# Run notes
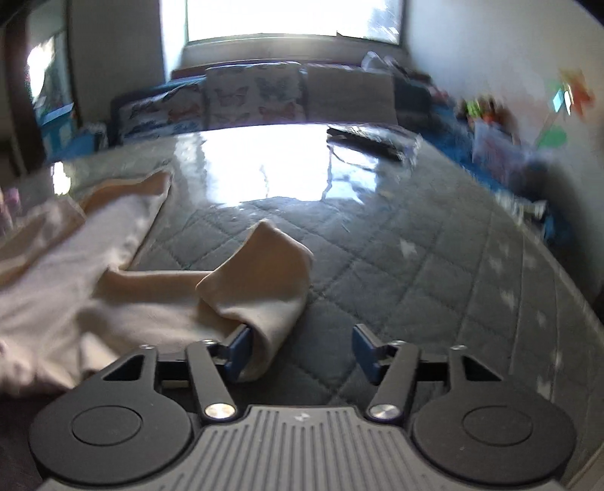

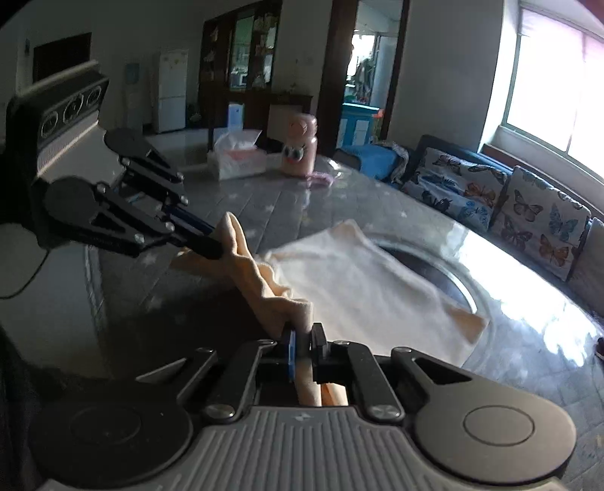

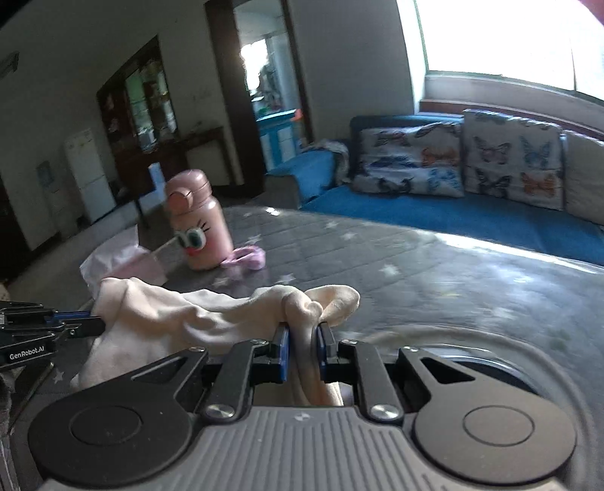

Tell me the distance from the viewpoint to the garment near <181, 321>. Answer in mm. 170 mm.
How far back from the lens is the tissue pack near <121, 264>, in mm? 387 mm.
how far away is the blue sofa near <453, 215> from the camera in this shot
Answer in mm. 1156 mm.
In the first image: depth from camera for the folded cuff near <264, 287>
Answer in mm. 170 mm.
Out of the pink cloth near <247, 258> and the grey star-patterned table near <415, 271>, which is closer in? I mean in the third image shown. The grey star-patterned table.
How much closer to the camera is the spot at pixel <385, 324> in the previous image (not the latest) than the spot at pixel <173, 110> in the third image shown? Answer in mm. 2294 mm.
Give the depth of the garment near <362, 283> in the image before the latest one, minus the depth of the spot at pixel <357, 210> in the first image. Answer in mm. 84 mm.
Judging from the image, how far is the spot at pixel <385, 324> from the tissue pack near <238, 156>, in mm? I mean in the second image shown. 498 mm.
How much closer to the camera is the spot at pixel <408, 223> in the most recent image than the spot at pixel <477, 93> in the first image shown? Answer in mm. 251 mm.
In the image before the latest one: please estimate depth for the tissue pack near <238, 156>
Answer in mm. 612 mm.
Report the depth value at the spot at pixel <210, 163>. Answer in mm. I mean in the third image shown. 2792 mm.
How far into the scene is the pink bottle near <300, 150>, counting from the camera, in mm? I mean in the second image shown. 640 mm.
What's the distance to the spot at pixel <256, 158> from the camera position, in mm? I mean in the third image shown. 2703 mm.
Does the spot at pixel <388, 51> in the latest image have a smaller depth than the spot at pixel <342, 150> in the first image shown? No.
